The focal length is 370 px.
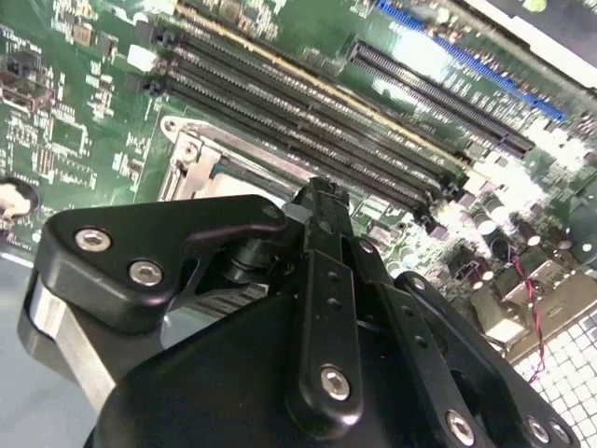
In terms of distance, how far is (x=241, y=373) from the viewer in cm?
6.4

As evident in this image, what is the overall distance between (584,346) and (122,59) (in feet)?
0.80

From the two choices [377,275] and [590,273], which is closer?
[377,275]

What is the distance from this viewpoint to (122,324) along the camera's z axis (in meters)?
0.07

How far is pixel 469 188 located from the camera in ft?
0.55

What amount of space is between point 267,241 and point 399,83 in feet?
0.29

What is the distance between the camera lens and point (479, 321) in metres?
0.20

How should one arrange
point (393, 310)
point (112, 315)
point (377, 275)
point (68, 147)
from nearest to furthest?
point (112, 315) → point (393, 310) → point (377, 275) → point (68, 147)

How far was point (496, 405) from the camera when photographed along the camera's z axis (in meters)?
0.08

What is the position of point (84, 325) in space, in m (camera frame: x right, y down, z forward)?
(-0.038, 0.018, 0.066)

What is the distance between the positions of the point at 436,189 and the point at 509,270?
7.1cm

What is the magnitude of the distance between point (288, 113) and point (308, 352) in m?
0.12

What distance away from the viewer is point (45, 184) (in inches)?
7.72

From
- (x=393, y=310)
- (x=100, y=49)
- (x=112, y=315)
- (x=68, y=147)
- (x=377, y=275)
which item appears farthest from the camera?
(x=68, y=147)

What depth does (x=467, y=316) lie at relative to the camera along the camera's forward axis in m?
0.21

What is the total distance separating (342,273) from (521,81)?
0.10m

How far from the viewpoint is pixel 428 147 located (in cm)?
16.2

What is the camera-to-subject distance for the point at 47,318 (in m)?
0.07

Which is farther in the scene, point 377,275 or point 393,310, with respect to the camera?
point 377,275

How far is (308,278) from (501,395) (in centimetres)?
5.2

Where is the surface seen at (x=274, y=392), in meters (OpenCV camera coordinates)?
(-0.004, 0.029, 0.064)

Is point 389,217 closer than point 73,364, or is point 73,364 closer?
point 73,364

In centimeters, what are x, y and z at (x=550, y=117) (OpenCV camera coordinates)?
(11.1, -4.6, 16.0)
